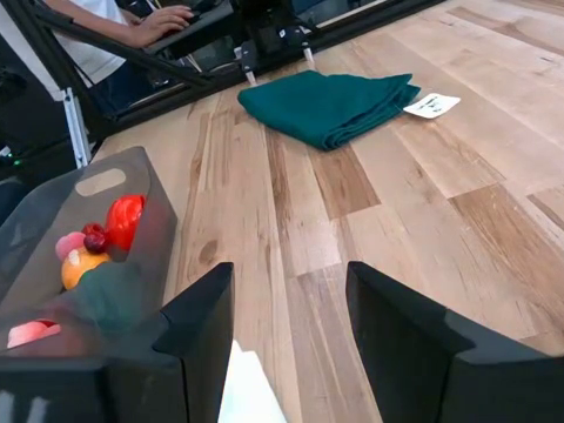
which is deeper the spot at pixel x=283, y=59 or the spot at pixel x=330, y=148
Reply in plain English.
Of the spot at pixel x=283, y=59 and the spot at pixel x=330, y=148, the one farther from the camera is the spot at pixel x=283, y=59.
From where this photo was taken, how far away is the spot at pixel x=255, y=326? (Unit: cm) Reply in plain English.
The picture puts the spot at pixel x=255, y=326 at a depth of 26.0 centimetres.
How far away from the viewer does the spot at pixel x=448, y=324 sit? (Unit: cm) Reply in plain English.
The camera depth at the spot at pixel x=448, y=324 is 6.9 centimetres.
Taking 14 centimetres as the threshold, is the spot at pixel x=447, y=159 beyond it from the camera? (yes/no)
Yes
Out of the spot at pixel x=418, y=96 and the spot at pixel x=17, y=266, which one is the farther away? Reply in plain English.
Of the spot at pixel x=418, y=96 and the spot at pixel x=17, y=266, the one with the larger depth is the spot at pixel x=418, y=96.
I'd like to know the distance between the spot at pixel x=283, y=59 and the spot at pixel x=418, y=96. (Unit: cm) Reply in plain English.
As the crow flies, the spot at pixel x=283, y=59 to the spot at pixel x=418, y=96 is 32.6 centimetres.
